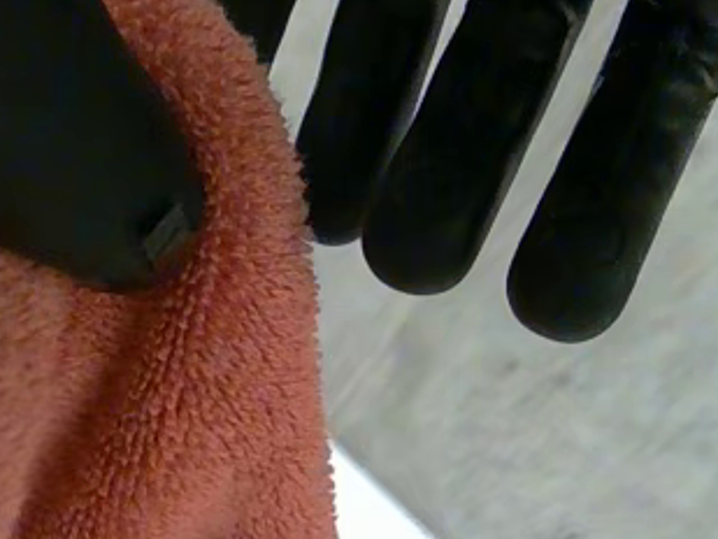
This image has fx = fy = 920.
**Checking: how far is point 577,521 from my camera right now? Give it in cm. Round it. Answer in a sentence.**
The depth of point 577,521 is 68 cm.

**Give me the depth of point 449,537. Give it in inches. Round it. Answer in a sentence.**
Point 449,537 has a depth from the camera of 29 in.

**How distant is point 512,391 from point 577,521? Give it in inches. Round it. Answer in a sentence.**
A straight line from point 577,521 to point 512,391 would be 4 in long.

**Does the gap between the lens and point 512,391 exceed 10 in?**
yes

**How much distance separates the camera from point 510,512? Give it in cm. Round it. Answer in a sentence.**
In camera coordinates, point 510,512 has a depth of 71 cm.

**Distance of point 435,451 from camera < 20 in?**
no

